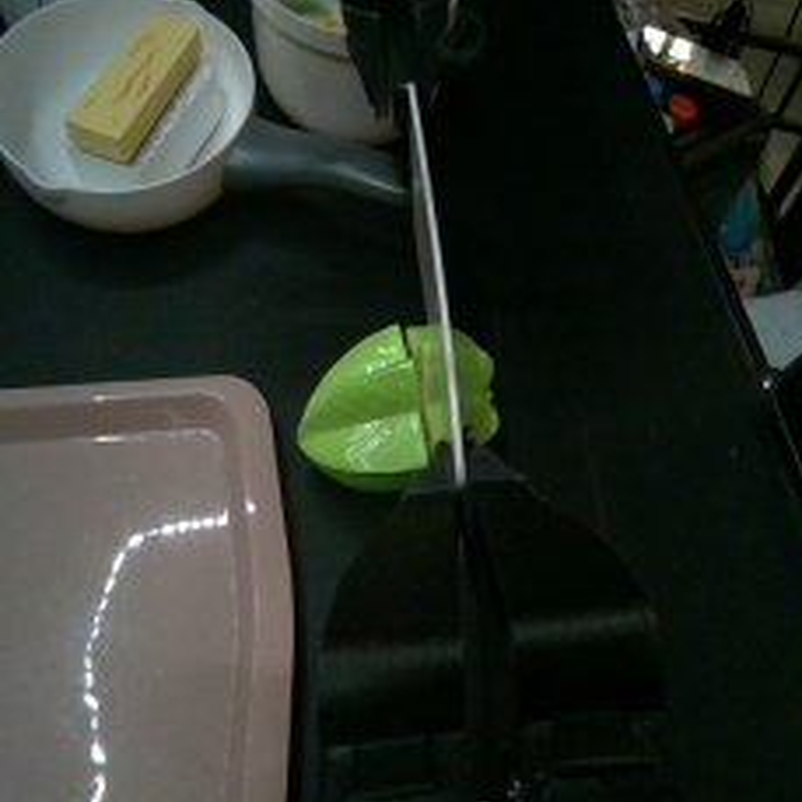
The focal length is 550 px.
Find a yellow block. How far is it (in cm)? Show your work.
Location: (117, 113)
Edge pixels: (90, 151), (177, 20)
Apparent size = √((177 − 90)² + (151 − 20)²) = 157 px
Physical size ≈ 7.3 cm
Depth = focal length × physical size ÷ apparent size = 550 × 7.3 ÷ 157 = 25.6 cm
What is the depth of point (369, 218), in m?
0.280
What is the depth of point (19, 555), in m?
0.188
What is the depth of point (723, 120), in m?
0.816
